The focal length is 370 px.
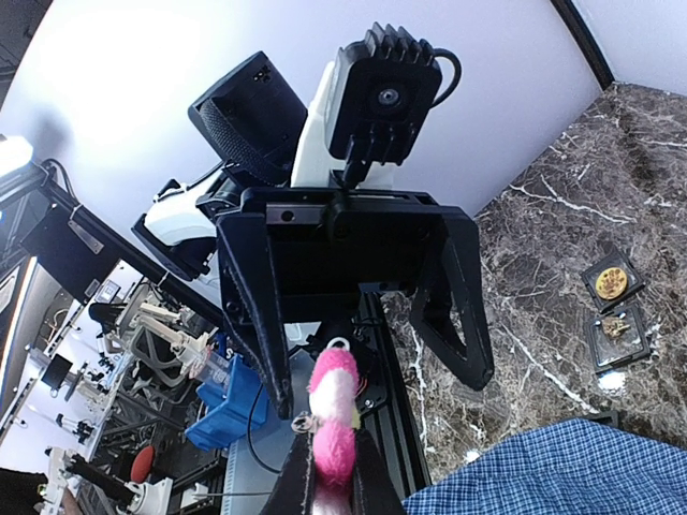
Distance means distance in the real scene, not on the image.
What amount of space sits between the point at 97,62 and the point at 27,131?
242mm

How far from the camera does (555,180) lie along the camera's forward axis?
559 mm

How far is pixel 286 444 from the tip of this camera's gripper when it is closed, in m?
0.669

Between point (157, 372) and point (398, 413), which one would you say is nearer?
point (398, 413)

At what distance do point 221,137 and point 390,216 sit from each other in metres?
0.123

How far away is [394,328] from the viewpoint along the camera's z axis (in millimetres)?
668

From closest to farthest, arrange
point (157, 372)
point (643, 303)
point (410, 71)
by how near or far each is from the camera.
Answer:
1. point (410, 71)
2. point (643, 303)
3. point (157, 372)

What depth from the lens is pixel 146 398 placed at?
120.57 inches

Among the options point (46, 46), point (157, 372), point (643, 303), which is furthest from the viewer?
point (157, 372)

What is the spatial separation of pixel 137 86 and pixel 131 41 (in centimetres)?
8.8

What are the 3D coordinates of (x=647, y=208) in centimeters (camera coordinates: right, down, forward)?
(43.3, -6.8, 37.5)

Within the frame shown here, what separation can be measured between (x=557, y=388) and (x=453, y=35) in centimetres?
58.0

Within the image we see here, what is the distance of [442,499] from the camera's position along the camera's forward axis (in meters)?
0.258

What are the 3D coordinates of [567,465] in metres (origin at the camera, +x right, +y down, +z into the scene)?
(0.214, 0.189, 0.252)

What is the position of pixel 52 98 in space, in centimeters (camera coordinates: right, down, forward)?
(-56.7, -32.2, 54.1)

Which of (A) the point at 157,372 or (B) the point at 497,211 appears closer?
(B) the point at 497,211

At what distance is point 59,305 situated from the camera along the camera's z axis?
3.696 metres

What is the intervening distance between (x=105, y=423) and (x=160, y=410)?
1.848ft

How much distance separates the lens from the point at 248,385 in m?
0.811

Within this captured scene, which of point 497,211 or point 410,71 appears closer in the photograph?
point 410,71

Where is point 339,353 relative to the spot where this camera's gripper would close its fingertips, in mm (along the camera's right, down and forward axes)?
(1, -24, 13)

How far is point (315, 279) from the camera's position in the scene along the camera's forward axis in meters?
0.191

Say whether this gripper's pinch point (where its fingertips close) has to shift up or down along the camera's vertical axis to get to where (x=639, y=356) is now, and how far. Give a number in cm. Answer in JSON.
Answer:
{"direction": "down", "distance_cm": 5.4}

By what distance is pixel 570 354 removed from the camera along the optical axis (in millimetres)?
370

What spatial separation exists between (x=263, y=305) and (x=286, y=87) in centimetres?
14.6

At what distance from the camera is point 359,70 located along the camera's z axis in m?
0.120

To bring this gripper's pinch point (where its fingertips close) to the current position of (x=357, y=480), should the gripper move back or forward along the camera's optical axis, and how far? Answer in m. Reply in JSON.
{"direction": "back", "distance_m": 0.025}
